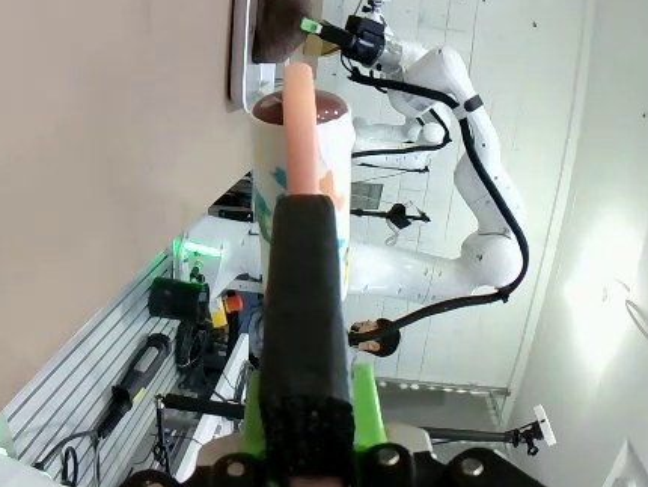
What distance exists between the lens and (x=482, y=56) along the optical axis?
376.8 cm

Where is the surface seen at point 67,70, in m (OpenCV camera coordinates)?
(-0.187, -0.129, 0.356)

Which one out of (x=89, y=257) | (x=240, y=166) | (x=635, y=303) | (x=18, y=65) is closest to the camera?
(x=18, y=65)

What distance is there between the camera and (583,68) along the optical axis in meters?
3.663

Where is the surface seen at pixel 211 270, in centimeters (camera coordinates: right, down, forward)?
(-23.7, 5.6, 112.7)

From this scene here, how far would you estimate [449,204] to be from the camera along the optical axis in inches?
160.45

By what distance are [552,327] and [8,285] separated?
4088 mm

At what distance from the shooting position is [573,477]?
2988 millimetres

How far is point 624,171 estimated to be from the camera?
116.95 inches

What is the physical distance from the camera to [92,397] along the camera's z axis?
75.3 cm

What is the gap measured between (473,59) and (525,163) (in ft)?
2.864

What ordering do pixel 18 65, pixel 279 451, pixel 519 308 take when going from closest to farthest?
pixel 279 451, pixel 18 65, pixel 519 308

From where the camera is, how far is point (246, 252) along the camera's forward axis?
1136 mm

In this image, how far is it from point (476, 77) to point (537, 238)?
133.3 centimetres

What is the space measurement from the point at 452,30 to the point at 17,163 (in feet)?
12.879

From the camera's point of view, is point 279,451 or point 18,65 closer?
point 279,451

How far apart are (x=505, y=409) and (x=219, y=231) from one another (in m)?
4.044

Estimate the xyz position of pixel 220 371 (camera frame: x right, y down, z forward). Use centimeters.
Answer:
(-26.3, 32.6, 134.3)

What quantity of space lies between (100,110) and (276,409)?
393 mm

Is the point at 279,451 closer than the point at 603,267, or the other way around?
the point at 279,451

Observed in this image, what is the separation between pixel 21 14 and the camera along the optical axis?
28.7 cm

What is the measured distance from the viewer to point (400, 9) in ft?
12.267
